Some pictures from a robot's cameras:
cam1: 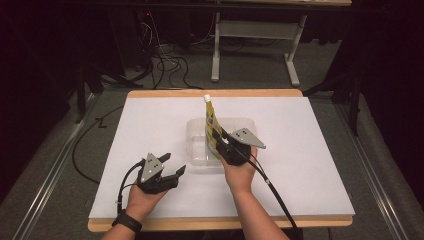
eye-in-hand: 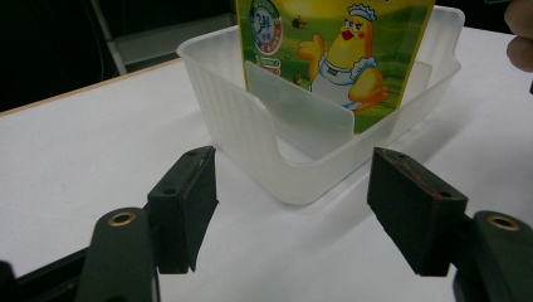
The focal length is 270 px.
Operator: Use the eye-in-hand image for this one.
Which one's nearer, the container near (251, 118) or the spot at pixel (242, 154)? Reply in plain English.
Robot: Depth-wise, of the container near (251, 118) and the spot at pixel (242, 154), the nearer is the container near (251, 118).
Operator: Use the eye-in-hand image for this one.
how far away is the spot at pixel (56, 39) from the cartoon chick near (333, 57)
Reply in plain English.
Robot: The cartoon chick near (333, 57) and the spot at pixel (56, 39) sit about 163.0 centimetres from each other.
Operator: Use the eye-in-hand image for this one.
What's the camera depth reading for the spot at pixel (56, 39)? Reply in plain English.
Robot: From the look of it, the spot at pixel (56, 39) is 132.8 centimetres from the camera.
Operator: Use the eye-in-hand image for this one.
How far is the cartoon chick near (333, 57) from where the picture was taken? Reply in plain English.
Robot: The cartoon chick near (333, 57) lies at roughly 20.3 centimetres from the camera.
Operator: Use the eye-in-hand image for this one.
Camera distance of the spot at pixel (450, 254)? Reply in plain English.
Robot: The camera is separated from the spot at pixel (450, 254) by 7.1 centimetres.
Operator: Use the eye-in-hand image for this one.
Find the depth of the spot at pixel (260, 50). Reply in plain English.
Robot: Seen from the camera, the spot at pixel (260, 50) lies at a depth of 23.4 centimetres.
